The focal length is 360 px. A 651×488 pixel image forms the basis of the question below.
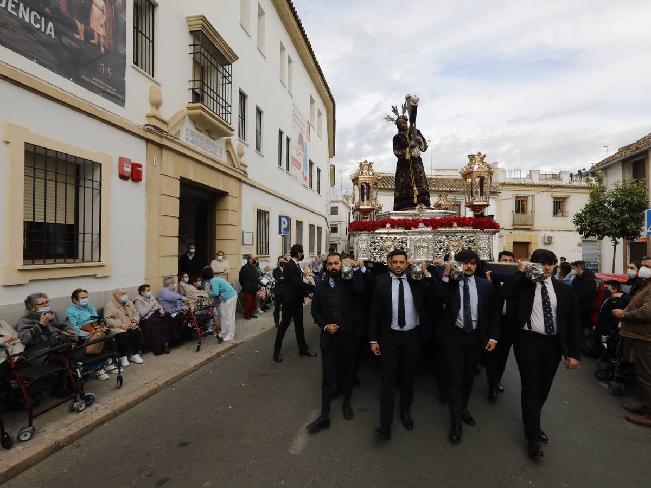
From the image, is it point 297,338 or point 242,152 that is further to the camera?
point 242,152

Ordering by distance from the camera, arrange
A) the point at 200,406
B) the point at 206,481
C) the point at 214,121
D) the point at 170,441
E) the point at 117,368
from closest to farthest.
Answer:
the point at 206,481, the point at 170,441, the point at 200,406, the point at 117,368, the point at 214,121

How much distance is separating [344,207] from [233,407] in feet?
132

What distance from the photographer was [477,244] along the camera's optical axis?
22.5 ft

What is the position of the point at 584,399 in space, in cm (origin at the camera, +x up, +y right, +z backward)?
(-201, 335, -458)

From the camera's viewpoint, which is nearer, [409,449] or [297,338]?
[409,449]

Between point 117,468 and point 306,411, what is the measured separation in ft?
6.25

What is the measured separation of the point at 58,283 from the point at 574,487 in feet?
22.0

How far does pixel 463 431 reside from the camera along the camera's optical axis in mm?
3665

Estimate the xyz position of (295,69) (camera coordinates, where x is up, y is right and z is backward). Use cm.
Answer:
(846, -146, -1724)

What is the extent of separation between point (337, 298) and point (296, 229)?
531 inches

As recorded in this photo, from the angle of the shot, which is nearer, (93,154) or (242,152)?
(93,154)

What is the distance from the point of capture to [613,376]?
4.80m

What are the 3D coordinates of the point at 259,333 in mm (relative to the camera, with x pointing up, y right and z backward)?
(-2034, -1504, -8057)

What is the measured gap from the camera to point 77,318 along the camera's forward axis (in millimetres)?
5112

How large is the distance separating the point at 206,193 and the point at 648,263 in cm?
976

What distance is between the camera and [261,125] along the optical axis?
13163 millimetres

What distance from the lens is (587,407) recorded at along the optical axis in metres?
4.33

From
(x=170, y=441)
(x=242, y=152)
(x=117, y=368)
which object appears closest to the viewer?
(x=170, y=441)

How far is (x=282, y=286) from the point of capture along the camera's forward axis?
8.14 meters

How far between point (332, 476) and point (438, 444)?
1.12m

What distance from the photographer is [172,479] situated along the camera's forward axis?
2.96m

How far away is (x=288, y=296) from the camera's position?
6157mm
